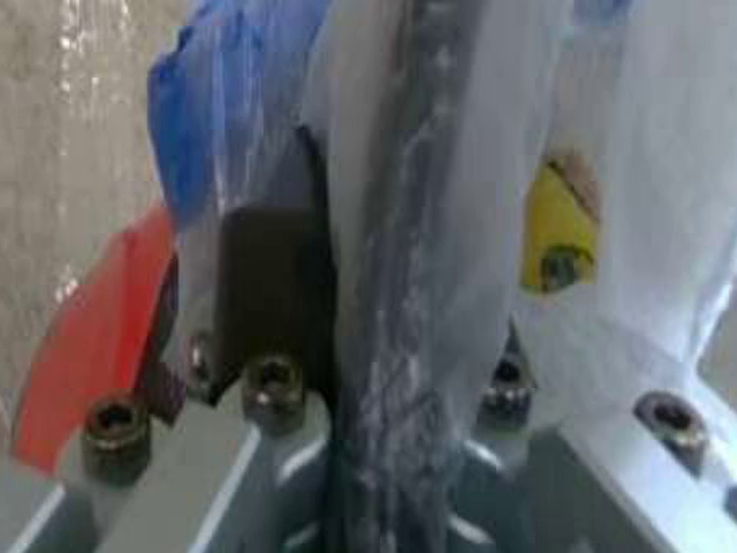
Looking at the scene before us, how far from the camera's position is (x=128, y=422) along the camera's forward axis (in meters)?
0.095

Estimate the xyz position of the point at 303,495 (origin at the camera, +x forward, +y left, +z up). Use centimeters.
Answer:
(9.0, 0.8, -1.8)

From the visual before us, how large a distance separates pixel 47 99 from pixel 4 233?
0.200ft

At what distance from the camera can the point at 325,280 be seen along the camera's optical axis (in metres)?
0.101

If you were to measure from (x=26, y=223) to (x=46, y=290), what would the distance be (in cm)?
2.7

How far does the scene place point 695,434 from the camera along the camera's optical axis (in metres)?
0.095

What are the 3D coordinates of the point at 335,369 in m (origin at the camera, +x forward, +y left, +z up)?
(0.096, 0.004, -0.008)

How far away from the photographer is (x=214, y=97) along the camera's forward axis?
0.413ft

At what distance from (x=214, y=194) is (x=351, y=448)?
0.043 m

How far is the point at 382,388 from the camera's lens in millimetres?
91

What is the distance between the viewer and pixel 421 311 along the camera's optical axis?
9.1cm

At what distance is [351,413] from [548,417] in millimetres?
25

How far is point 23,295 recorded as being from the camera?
0.372 metres

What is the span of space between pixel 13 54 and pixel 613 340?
36.0 cm

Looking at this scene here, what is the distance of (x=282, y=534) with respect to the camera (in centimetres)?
9.0

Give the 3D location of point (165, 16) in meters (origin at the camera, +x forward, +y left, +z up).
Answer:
(0.449, 0.119, 0.115)

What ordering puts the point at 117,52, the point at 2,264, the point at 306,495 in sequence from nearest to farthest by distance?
the point at 306,495 < the point at 2,264 < the point at 117,52

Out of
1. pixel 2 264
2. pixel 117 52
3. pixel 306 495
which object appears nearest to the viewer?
pixel 306 495

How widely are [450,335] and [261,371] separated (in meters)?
0.022

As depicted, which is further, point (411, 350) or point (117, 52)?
point (117, 52)

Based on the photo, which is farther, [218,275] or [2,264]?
[2,264]

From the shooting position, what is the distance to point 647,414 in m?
0.099
